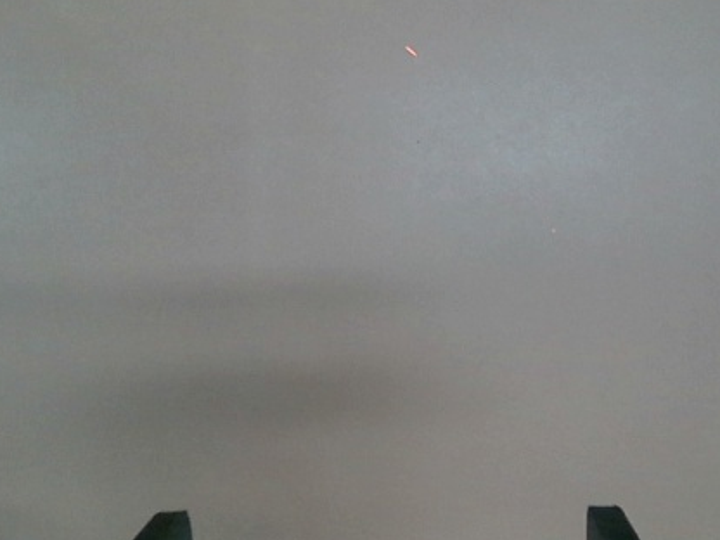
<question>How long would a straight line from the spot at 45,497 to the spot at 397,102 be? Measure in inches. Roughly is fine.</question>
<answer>19 inches</answer>
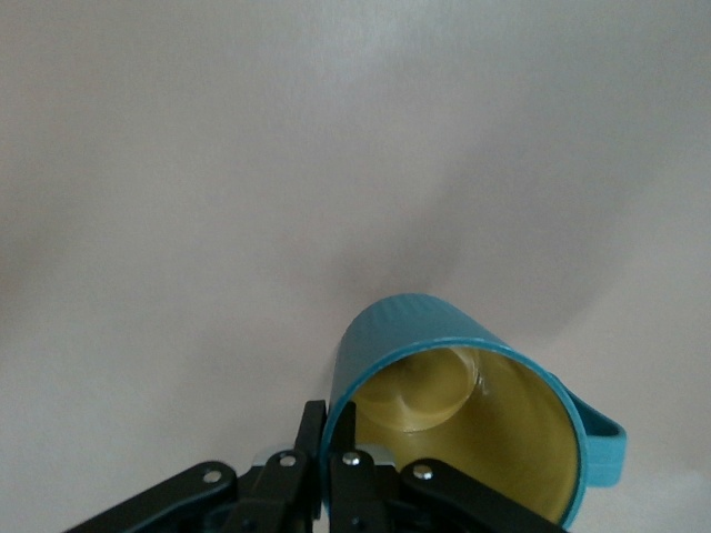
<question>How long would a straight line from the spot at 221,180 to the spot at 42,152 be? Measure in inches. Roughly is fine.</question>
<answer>4 inches</answer>
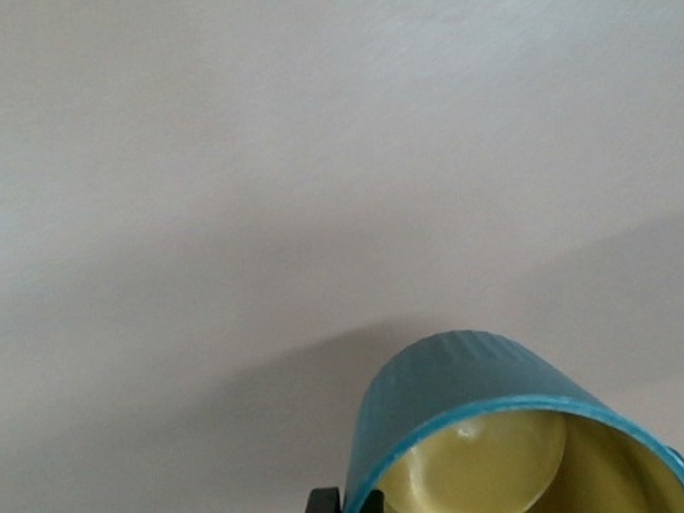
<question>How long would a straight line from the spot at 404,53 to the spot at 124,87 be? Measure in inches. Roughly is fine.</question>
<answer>5 inches</answer>
